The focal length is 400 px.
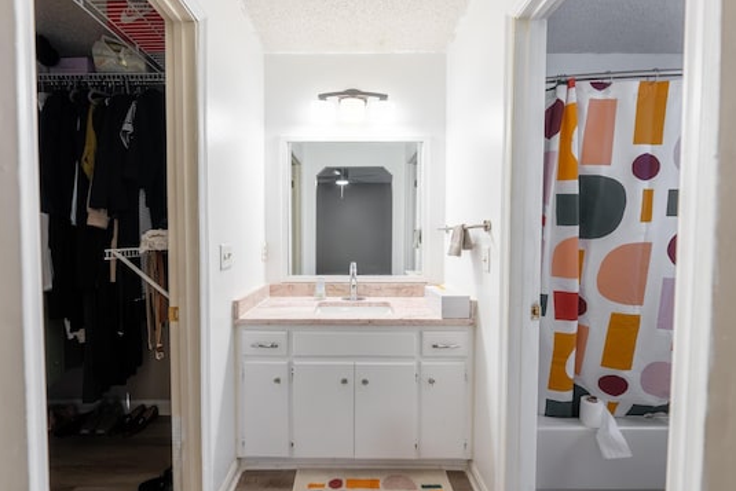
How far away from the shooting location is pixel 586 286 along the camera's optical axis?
2.04m

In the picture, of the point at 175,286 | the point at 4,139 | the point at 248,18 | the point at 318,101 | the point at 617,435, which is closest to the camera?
the point at 4,139

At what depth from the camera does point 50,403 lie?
8.17 ft

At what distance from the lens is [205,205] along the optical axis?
1531 millimetres

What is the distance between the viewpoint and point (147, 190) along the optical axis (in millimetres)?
2051

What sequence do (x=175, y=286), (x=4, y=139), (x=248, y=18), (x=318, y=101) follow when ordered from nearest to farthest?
(x=4, y=139), (x=175, y=286), (x=248, y=18), (x=318, y=101)

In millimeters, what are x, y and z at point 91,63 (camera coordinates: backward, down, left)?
(-2294, -1068, 1631)

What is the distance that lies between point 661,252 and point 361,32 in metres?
1.98

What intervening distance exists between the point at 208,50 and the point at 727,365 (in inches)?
70.5

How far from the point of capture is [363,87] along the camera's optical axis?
2.58 meters

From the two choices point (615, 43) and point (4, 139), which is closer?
point (4, 139)

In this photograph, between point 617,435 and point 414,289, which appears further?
point 414,289

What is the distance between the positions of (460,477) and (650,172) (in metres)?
1.79

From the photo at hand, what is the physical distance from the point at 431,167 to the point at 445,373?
1.29 m

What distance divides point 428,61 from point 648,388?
7.33 feet

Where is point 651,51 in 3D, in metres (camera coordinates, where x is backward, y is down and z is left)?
(-2.28, -1.09, -1.59)

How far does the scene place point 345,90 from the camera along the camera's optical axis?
8.36 feet

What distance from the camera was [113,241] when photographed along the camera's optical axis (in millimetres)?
2075

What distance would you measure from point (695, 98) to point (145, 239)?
73.6 inches

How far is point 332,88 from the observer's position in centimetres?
258

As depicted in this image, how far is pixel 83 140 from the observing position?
2055 mm

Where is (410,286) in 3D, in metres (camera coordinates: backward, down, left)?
(-2.61, 0.27, -0.28)

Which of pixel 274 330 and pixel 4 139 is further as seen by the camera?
pixel 274 330
